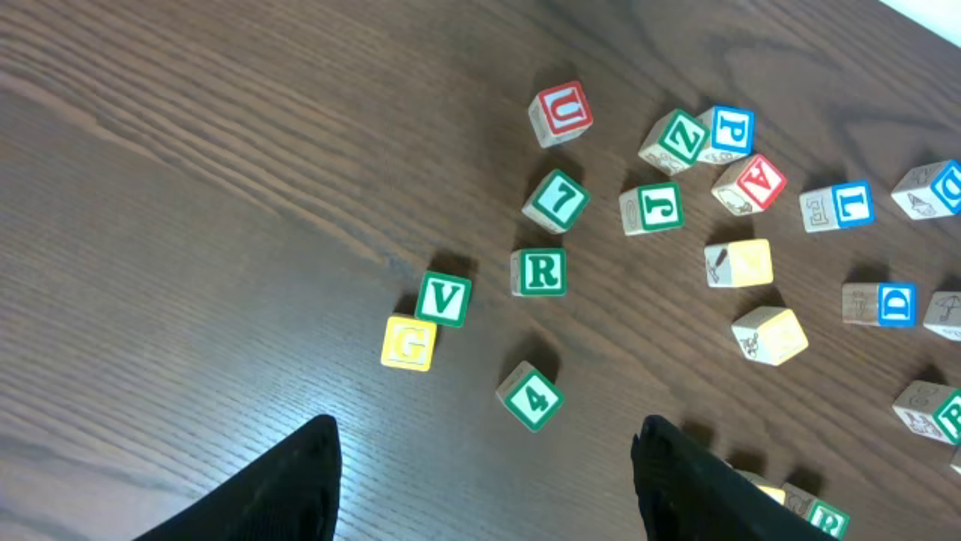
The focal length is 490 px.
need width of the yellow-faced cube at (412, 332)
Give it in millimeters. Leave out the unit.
30
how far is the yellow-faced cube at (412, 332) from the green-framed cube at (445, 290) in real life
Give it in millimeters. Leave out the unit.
33
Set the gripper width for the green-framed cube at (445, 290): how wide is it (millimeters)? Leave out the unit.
31
